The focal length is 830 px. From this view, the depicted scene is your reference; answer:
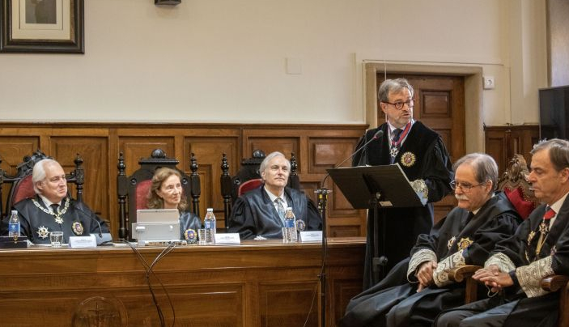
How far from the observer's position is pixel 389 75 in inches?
296

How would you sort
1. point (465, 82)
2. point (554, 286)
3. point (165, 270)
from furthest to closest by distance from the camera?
1. point (465, 82)
2. point (165, 270)
3. point (554, 286)

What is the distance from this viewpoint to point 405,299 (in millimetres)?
4001

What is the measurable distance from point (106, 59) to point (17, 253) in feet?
9.30

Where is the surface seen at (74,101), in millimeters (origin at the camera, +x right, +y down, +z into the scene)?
(-1689, -499, 6718)

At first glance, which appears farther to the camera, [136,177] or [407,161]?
[136,177]

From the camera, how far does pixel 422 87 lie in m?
7.69

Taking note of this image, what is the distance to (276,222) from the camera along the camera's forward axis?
536 cm

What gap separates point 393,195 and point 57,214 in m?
2.23

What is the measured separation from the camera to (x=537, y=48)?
25.2 feet

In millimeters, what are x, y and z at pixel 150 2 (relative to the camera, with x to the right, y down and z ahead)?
(-1103, -1334, 6884)

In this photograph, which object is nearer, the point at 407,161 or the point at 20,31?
the point at 407,161

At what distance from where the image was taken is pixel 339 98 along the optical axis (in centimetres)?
730

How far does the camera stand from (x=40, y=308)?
14.0ft

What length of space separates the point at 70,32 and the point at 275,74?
173 cm

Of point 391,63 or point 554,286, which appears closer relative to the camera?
point 554,286

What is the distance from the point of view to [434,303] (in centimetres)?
380

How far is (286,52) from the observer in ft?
23.6

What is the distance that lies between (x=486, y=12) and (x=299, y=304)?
427 centimetres

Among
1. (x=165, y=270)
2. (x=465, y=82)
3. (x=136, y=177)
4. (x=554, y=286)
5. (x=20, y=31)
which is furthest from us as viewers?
(x=465, y=82)

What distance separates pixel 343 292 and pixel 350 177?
2.68ft

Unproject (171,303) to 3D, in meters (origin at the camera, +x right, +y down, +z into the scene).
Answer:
(-0.59, 0.74, 4.39)

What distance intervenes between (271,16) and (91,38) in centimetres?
153
